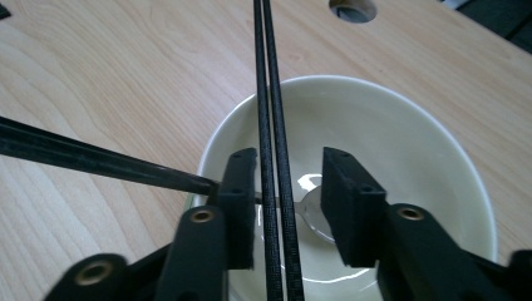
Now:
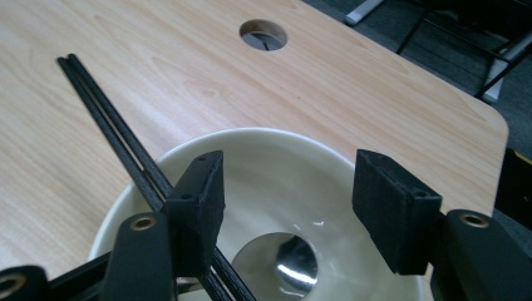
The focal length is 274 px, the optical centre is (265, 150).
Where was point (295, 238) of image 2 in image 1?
hidden
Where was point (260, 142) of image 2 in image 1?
[347, 92]
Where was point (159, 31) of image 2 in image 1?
out of view
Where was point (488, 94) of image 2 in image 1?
out of view
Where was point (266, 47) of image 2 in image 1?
[352, 20]
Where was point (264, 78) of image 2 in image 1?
[348, 49]
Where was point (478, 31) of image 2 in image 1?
out of view
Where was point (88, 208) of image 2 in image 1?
[184, 139]
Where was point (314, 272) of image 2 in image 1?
hidden
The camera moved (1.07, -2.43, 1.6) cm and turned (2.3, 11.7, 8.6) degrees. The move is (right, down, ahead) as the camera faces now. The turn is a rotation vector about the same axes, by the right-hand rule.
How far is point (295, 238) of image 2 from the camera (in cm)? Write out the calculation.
In image 1: hidden, so can't triangulate
Depth by eye ~ 15.0 cm
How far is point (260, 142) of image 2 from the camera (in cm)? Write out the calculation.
In image 1: (347, 92)
Lens distortion: small
Without the rotation = (347, 92) rotated by (-2.3, -11.7, -8.6) degrees = (280, 98)
Shift in y = 98 - 142 = -44 px
Pixels from centre = 98 - 150 = -52 px
Depth = (focal length * move down - pixels from centre * move ahead) / shift = (274 * (-2.43) - (-52) * 1.6) / (-44) = (-665.82 - (-83.2)) / (-44) = -582.62 / (-44) = 13.2 cm
